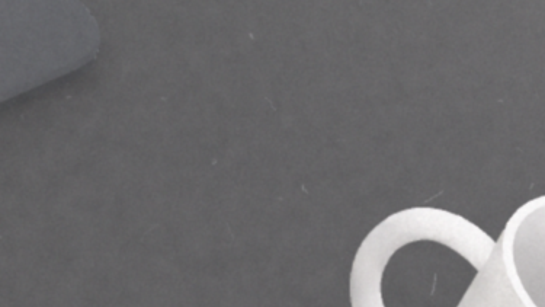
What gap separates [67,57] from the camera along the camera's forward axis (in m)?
0.694

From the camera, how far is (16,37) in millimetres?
693

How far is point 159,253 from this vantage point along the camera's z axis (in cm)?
65.5

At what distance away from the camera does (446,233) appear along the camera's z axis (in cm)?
58.7

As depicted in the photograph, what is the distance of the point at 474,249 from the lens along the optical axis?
586 mm

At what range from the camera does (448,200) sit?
28.46 inches

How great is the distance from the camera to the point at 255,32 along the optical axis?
29.75 inches

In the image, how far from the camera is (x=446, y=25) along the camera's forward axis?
2.626 ft
